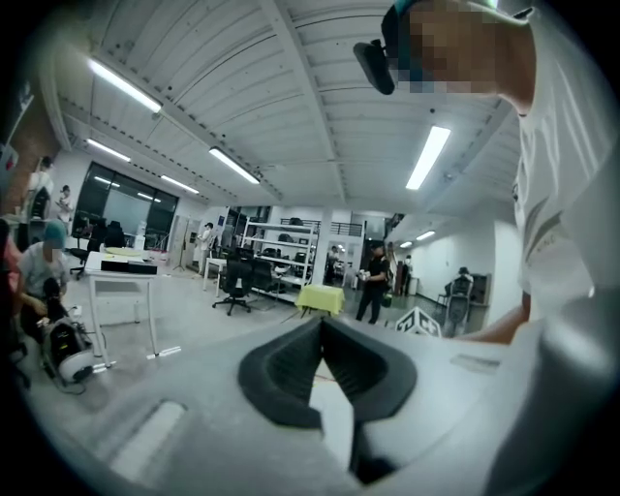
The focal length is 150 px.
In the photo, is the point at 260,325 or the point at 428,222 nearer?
the point at 260,325

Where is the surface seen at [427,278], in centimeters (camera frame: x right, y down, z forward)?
(414.8, 116.7, 452.6)

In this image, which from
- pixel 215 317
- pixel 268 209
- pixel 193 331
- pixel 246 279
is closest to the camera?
pixel 193 331

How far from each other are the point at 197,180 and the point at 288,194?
9.375ft

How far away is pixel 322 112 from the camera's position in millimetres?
1345

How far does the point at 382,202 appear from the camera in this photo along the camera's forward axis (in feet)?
11.18

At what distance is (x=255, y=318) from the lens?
222.5 centimetres

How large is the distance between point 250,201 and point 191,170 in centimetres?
205.3

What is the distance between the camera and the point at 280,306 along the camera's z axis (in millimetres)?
3024

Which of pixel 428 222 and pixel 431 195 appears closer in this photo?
pixel 431 195

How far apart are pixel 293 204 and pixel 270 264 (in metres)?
2.15

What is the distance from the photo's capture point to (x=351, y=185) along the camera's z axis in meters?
3.13

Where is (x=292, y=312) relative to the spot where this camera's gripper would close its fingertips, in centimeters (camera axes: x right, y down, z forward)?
(-46.4, 128.6, 270.1)

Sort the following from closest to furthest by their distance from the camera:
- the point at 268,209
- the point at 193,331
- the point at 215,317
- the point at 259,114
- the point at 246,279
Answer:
the point at 193,331, the point at 259,114, the point at 215,317, the point at 246,279, the point at 268,209

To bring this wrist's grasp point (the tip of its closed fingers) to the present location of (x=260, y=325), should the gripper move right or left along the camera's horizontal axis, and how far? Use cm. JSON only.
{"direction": "left", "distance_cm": 85.4}

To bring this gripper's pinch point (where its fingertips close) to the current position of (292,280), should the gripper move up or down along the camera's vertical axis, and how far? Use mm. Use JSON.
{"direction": "down", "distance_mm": 714}

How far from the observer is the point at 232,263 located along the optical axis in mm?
2200

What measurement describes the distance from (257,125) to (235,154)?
1.01 metres

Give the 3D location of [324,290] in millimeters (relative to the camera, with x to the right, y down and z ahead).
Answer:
(168, 764, 2508)

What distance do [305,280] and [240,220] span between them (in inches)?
140.63

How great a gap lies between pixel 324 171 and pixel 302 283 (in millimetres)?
2402

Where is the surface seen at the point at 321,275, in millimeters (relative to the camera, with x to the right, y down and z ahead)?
(165, 718, 3587)

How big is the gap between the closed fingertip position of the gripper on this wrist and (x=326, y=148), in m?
2.33

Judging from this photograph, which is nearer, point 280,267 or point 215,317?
point 215,317

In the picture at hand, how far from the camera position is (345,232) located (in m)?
4.91

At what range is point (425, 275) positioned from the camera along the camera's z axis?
469.2cm

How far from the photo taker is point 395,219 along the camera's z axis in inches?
182.26
